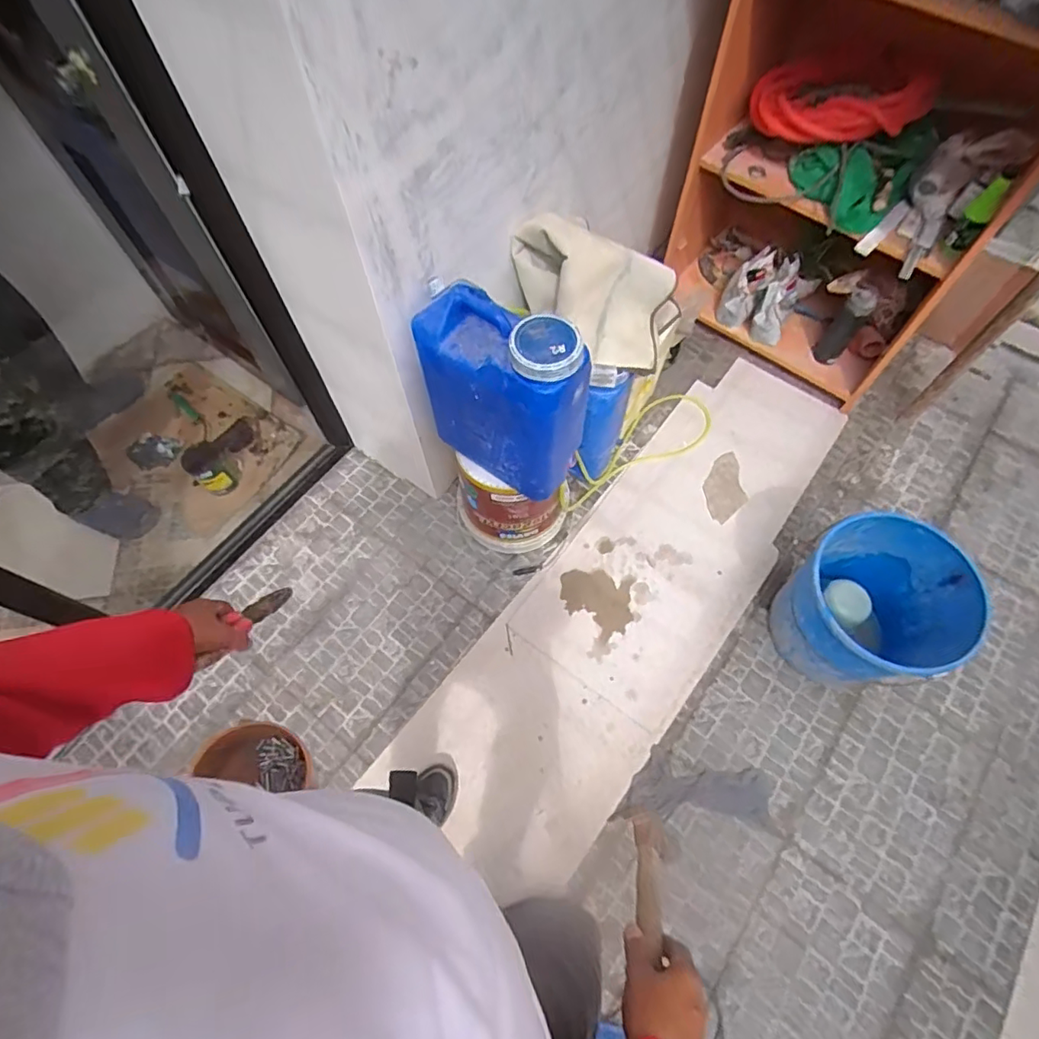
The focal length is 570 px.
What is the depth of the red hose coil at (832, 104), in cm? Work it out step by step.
Opposite edges: (748, 102), (937, 93)
Real size ≈ 45.9 cm
Size in pixels = √((937 − 748)² + (102 − 93)²) = 189 px
Distance from the camera = focal length × real size / size in pixels = 570 × 45.9 / 189 = 138.4 cm
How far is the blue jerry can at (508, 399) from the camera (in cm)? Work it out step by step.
Opposite edges: (456, 282), (549, 498)
Real size ≈ 45.4 cm
Size in pixels = √((549 − 456)² + (498 − 282)²) = 235 px
Distance from the camera = focal length × real size / size in pixels = 570 × 45.4 / 235 = 110.1 cm
